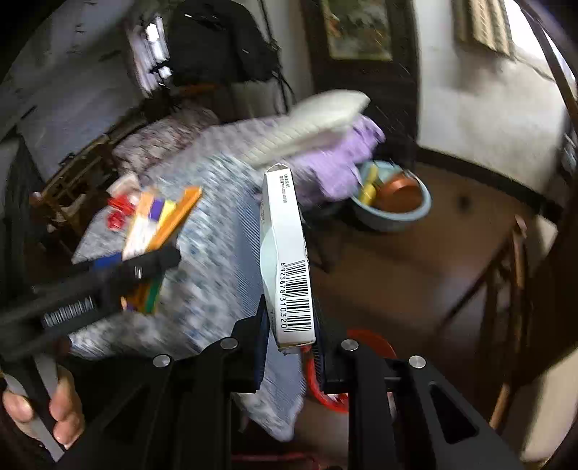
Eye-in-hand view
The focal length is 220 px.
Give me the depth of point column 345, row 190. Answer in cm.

Its depth is about 69.0 cm.

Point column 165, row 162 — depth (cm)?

Around 120.9 cm.

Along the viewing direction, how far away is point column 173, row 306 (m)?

That's 0.257 m.

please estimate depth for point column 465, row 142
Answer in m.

Roughly 0.938 m from the viewpoint.

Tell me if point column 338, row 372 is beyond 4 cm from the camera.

yes

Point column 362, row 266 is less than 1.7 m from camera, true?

yes

